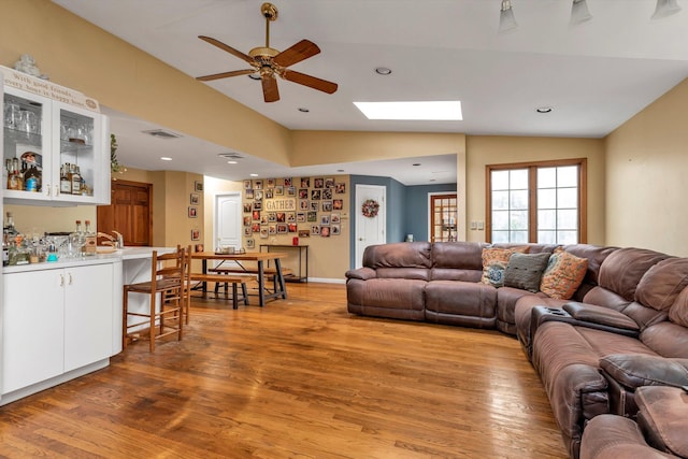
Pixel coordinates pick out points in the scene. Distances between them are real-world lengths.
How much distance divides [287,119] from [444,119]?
247 centimetres

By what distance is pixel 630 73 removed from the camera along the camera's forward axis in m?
3.04

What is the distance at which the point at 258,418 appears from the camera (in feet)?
6.75

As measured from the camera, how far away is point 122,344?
3068mm

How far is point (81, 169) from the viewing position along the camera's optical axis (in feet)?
9.70

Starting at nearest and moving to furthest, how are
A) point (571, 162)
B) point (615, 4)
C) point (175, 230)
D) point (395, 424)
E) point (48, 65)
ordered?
point (395, 424), point (615, 4), point (48, 65), point (571, 162), point (175, 230)

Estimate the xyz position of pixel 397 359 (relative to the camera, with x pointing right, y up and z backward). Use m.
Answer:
(0.45, -1.10, -3.00)

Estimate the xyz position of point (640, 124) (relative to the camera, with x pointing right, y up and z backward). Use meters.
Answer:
(3.28, 1.17, -3.93)

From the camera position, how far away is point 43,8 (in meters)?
2.79

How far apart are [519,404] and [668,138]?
3.03 meters

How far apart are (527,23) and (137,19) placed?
3159 mm

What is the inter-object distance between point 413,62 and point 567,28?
1.19 meters

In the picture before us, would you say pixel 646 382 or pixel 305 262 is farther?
pixel 305 262

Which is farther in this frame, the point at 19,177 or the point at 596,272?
the point at 596,272

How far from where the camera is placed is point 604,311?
2.42 meters

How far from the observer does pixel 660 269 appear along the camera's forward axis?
2258 mm

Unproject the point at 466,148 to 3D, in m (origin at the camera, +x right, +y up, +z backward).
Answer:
(1.95, 1.29, -5.66)

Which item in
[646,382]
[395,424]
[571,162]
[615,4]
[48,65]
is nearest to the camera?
[646,382]

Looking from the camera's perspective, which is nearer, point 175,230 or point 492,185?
point 492,185

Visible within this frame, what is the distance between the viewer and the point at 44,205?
9.93ft

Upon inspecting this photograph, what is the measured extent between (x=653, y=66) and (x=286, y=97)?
3.72m

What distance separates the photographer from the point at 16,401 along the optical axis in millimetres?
2258

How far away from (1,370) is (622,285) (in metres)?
4.18
